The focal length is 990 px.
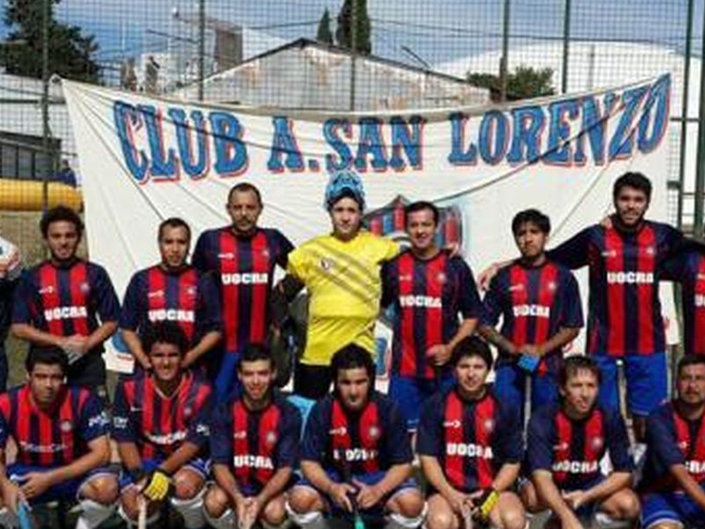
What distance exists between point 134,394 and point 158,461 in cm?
34

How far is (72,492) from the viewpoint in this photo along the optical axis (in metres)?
4.67

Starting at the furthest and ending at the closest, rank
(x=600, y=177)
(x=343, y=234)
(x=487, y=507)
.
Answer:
(x=600, y=177), (x=343, y=234), (x=487, y=507)

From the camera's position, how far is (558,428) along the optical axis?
4552 mm

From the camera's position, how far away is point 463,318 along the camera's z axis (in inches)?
205

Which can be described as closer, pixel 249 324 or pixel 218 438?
pixel 218 438

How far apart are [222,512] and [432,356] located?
1323mm

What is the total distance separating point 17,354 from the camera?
8848 mm

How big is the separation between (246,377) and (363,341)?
831 millimetres

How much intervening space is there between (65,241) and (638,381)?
10.0 ft

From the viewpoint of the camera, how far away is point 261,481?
4.55 metres

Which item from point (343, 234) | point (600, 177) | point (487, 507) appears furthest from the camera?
point (600, 177)

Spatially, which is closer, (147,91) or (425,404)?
(425,404)

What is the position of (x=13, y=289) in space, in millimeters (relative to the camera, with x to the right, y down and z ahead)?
(-1792, 134, 5240)

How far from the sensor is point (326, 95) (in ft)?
25.3

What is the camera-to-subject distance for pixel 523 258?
5138mm

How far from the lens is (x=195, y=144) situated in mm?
7113

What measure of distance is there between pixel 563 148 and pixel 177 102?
111 inches

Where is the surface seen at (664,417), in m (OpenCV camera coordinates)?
(1.46, 0.71, 4.62)

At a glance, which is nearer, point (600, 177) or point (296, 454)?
point (296, 454)

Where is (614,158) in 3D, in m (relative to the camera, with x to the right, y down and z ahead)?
(1.90, -0.77, 7.23)

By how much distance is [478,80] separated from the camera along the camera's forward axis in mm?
8264

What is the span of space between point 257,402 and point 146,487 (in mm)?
624
